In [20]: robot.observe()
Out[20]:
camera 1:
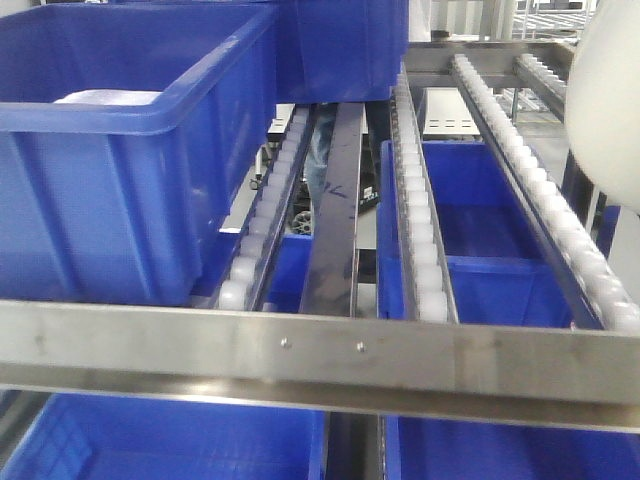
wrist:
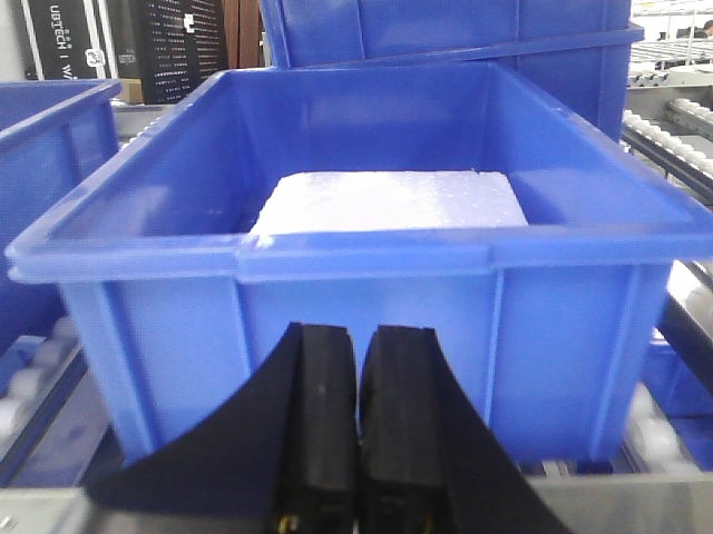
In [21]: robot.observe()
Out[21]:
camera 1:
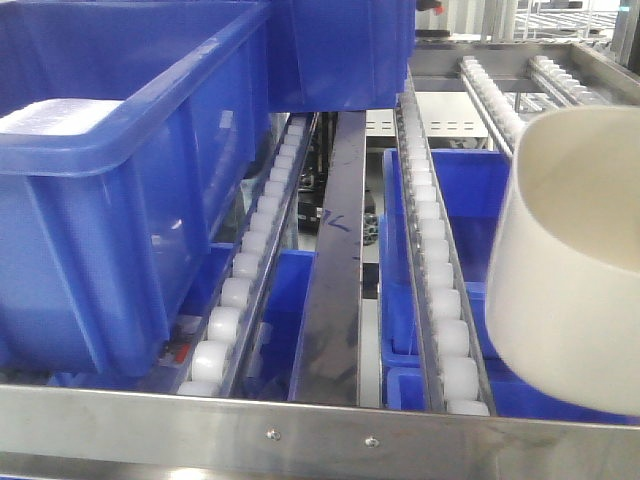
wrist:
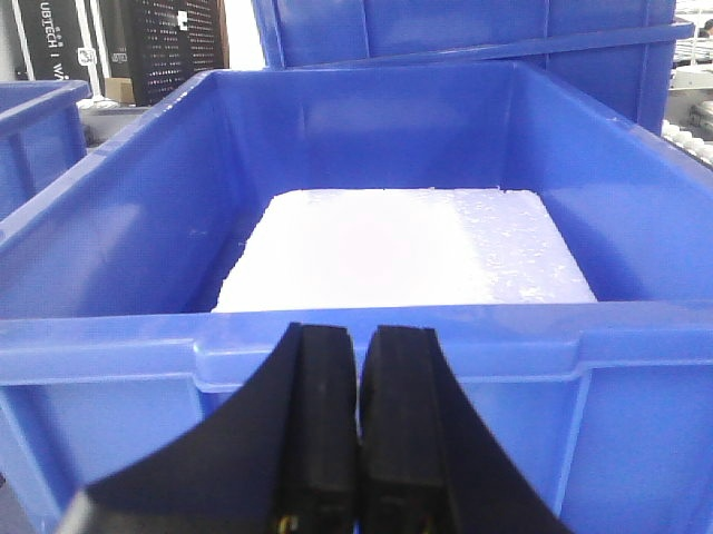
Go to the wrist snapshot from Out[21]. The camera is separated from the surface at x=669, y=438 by 20 cm.
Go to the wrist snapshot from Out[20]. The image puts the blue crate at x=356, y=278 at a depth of 25 cm.
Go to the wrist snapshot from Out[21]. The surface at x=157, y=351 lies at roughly 16 cm from the camera.
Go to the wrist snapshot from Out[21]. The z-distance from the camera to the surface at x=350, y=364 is 10 cm.
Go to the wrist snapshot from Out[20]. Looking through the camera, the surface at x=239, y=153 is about 68 cm away.
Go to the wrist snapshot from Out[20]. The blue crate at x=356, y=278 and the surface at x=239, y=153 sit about 46 cm from each other.
